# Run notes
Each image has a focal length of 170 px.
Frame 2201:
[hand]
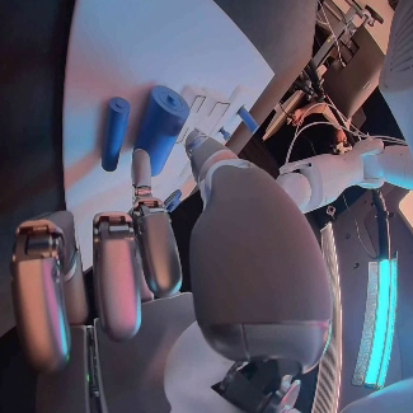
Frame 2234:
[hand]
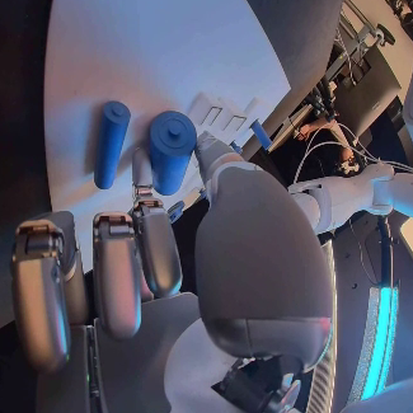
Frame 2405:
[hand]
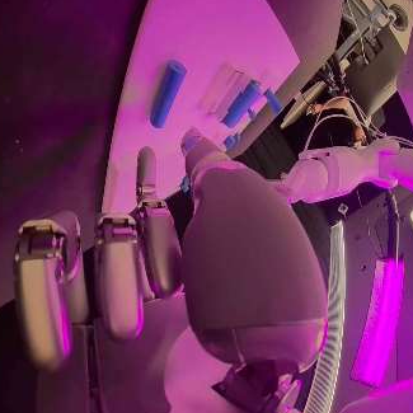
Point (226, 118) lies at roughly 22cm from the camera.
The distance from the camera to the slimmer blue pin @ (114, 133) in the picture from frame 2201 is 10cm.
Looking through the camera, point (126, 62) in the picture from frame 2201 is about 8cm away.
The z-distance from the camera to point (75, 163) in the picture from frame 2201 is 10cm.
